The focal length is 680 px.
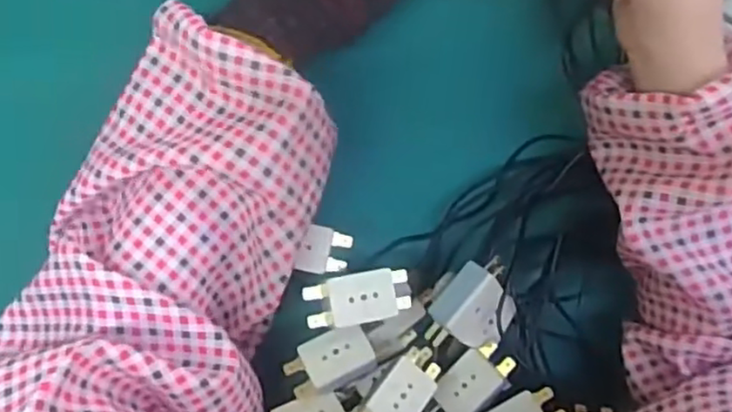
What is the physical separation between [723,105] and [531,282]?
0.145 meters

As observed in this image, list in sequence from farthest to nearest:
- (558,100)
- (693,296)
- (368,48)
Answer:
1. (368,48)
2. (558,100)
3. (693,296)

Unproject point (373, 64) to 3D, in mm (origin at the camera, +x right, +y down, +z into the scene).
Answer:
(5, -97, 471)

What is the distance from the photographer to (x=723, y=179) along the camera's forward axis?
0.331 meters

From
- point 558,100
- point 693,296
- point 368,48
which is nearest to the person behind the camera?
point 693,296

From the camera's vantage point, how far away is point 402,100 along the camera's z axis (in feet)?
1.537

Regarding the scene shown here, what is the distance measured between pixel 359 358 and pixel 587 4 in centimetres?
25.4

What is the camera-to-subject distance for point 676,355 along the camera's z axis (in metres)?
0.365

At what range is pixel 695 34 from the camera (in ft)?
1.036

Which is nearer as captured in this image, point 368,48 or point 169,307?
point 169,307

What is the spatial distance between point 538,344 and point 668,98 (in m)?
0.161

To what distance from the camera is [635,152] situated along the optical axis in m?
0.372

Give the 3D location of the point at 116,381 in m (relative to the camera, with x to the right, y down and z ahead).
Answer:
(-0.122, 0.085, 0.329)

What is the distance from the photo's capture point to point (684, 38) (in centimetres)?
32.1

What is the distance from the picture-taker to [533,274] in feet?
1.343

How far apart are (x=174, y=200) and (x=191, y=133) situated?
36mm

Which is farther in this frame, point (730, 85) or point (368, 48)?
point (368, 48)

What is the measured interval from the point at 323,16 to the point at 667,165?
199 millimetres

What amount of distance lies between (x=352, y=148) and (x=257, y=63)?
147mm

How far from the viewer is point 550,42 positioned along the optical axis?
420 mm

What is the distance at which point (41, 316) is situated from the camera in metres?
0.362

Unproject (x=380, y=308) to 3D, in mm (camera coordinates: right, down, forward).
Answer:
(8, 56, 370)

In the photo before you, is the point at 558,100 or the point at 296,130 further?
the point at 558,100
